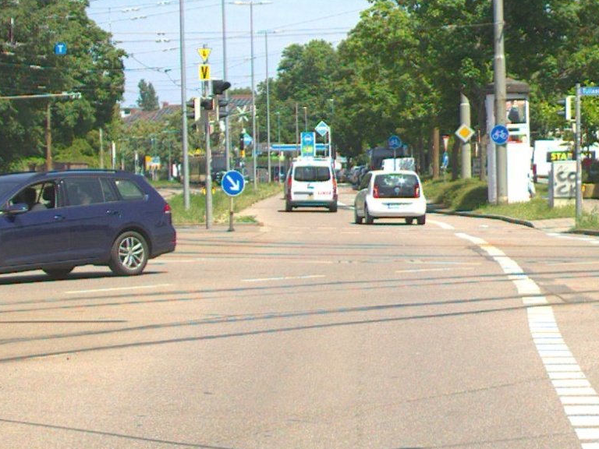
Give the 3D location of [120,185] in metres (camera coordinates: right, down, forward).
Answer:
(-2.49, -0.54, 37.31)

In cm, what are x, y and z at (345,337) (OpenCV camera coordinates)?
(40, 98, 2327)

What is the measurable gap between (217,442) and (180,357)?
6283 mm

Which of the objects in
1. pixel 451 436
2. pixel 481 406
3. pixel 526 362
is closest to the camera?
pixel 451 436

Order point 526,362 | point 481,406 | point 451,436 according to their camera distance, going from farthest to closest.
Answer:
point 526,362, point 481,406, point 451,436

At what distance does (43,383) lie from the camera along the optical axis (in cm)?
1866

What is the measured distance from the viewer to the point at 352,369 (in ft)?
64.9

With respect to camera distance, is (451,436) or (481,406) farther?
(481,406)

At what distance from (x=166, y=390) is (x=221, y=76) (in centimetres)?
4770

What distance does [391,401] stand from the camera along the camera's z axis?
16.9 m

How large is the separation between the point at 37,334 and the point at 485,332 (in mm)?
4018

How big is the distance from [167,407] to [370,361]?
4.05 m

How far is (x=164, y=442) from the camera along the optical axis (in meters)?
14.8

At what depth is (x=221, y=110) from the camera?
65803 millimetres

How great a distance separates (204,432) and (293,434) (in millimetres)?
580

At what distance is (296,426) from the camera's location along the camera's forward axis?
15.7 metres

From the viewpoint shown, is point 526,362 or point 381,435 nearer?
point 381,435

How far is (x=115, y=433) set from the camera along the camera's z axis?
601 inches

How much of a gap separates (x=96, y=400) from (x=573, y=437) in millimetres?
3819

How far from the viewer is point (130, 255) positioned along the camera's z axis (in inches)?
1424

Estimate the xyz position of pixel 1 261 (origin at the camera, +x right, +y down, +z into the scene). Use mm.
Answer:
(-3849, 480, 34683)

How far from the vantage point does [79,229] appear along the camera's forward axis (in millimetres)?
35537

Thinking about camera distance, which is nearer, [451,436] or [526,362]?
[451,436]
